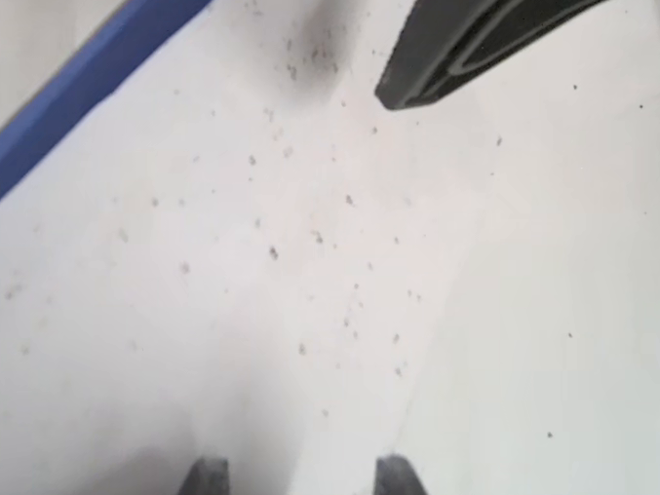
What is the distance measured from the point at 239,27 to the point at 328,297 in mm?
51

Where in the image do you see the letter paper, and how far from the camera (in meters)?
[188, 218], 0.110 meters

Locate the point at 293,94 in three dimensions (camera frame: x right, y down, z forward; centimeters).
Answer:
(-0.7, -2.9, 12.9)

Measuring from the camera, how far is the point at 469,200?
0.161m

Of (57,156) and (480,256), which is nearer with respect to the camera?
(57,156)

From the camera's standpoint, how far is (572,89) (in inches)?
8.19

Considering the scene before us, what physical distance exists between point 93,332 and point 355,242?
5.5 centimetres

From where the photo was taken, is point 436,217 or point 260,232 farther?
point 436,217

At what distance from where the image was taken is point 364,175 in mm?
139

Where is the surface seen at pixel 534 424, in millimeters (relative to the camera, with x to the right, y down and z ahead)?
(47, 37, 164)

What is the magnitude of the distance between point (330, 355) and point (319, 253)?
0.69 inches

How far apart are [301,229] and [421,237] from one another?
3.4cm

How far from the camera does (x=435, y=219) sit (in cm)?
15.2

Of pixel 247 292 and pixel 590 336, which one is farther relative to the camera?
pixel 590 336

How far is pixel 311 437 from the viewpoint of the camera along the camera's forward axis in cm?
12.1

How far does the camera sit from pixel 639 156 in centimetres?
23.1

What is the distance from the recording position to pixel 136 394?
0.101 metres

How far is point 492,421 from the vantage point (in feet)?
0.505
